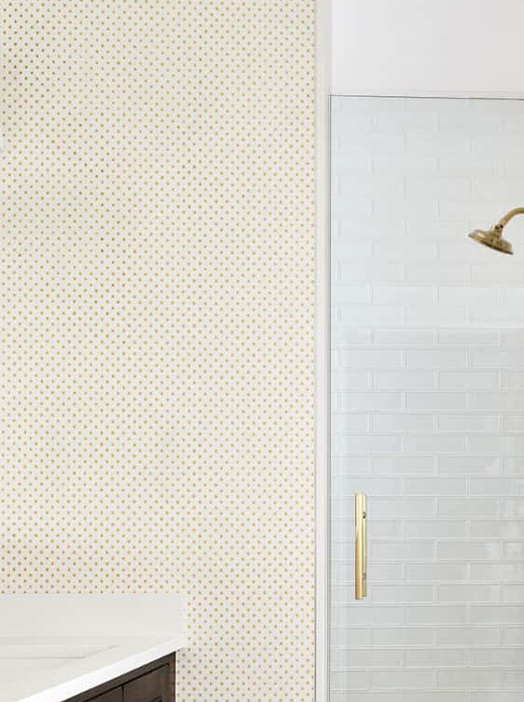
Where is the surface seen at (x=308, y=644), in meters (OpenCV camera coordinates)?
(0.11, 0.68, 2.36)

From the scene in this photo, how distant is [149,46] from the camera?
256 centimetres

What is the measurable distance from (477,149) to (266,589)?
3.77ft

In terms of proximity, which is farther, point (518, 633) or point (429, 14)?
point (429, 14)

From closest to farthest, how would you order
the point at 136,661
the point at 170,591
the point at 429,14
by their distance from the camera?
the point at 136,661 < the point at 170,591 < the point at 429,14

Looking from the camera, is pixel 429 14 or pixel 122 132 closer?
pixel 122 132

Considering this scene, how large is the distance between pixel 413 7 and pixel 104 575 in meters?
1.88

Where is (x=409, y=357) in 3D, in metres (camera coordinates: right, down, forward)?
(0.35, 0.02, 2.45)

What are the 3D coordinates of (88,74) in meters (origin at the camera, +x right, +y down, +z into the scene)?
(-0.41, -0.65, 2.55)

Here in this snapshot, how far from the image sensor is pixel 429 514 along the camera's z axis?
7.90 ft

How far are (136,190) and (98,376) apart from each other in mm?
447

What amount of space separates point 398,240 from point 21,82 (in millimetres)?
962

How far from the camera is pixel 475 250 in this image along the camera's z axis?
97.4 inches

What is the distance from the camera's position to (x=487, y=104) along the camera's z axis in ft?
8.22

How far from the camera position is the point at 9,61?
2565 millimetres

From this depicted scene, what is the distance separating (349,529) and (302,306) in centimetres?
53

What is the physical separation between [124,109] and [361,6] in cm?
97

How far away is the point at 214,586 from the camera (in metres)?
2.38

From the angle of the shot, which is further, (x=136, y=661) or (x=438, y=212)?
(x=438, y=212)

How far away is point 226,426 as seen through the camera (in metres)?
2.43

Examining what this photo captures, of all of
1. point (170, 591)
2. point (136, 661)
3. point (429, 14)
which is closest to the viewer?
point (136, 661)

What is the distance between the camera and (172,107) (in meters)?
2.54

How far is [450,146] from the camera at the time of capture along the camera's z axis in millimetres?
2505
